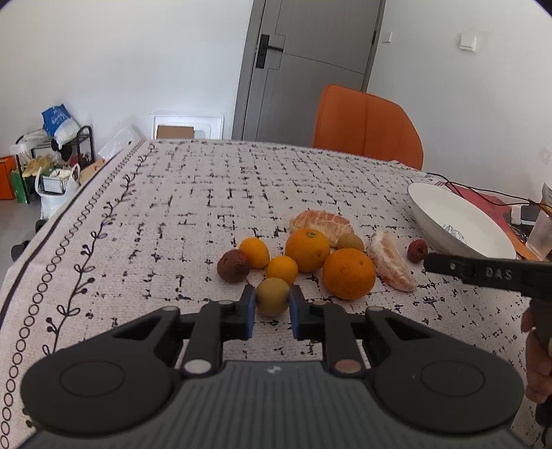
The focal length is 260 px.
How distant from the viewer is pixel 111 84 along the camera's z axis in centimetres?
119.2

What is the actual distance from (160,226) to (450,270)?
0.813 ft

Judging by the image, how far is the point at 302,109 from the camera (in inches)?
61.44

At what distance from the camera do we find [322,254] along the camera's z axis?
199 mm

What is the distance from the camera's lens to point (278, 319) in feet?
0.550

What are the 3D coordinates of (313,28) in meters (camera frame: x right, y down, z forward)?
(0.247, -1.280, 1.242)

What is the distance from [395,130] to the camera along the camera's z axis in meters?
0.801

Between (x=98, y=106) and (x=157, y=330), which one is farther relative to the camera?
(x=98, y=106)

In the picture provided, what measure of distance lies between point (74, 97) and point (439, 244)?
198.2 centimetres

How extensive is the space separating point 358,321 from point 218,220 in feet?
0.590

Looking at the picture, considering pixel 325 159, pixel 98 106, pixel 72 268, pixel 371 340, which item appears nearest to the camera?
pixel 371 340

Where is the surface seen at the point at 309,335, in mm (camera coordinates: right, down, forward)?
(14, 41, 97)

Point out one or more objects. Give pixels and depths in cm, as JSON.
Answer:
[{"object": "worktop", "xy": [137, 242], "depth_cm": 20.0}, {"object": "small round greenish-brown fruit", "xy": [272, 296], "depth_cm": 13.8}, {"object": "peeled citrus wedge", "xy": [390, 266], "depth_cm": 21.1}, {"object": "dark brownish-red fruit", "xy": [233, 266], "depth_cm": 18.2}]

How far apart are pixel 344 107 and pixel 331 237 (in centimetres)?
63.6

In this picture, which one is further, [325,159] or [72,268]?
[325,159]

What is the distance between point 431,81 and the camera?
3.153 ft

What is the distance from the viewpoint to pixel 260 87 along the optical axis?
1.433m

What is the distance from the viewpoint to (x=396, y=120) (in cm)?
79.3
